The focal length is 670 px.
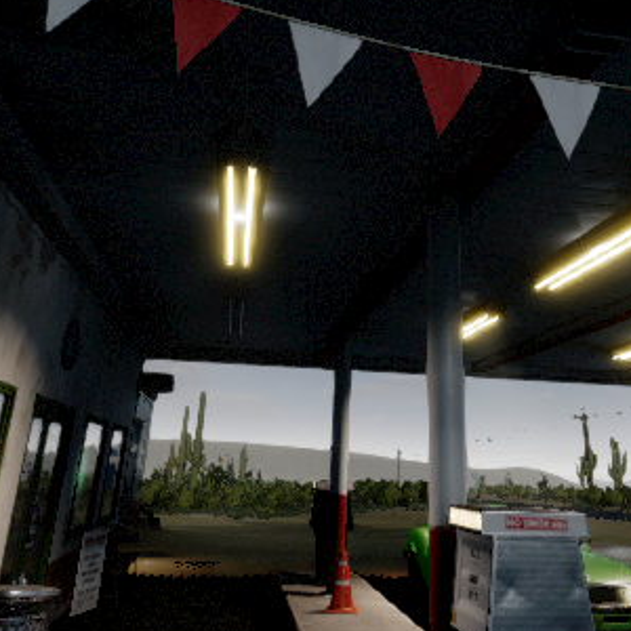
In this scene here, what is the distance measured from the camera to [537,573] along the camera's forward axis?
4064 mm

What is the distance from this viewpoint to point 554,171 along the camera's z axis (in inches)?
214

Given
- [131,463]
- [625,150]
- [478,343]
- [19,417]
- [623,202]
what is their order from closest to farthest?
[625,150]
[623,202]
[19,417]
[478,343]
[131,463]

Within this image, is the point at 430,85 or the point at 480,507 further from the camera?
the point at 480,507

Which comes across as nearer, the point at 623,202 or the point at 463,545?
the point at 463,545

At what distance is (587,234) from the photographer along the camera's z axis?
22.7ft

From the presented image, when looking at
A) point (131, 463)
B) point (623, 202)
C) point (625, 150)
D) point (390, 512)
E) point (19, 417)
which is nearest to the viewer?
point (625, 150)

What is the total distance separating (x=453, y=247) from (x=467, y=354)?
9609 millimetres

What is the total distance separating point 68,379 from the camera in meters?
8.68

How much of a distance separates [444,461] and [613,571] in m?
4.88

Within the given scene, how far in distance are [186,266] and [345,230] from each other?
104 inches

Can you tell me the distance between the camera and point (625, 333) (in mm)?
11817

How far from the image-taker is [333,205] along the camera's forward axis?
21.3 ft

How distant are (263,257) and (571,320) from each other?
18.2 feet

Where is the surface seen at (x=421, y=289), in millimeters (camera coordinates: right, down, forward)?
(1508, -411, 9486)

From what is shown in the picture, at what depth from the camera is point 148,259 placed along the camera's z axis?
8.69 m

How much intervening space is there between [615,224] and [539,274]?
1.79 meters

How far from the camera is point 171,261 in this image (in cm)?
873

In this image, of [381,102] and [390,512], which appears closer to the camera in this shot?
[381,102]

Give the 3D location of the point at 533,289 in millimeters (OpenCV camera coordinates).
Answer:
(2753, -360, 8415)

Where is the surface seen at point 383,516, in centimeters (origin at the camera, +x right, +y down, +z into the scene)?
(421, 1149, 4281)

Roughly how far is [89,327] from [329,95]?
20.0 feet

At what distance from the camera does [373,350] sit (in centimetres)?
1469
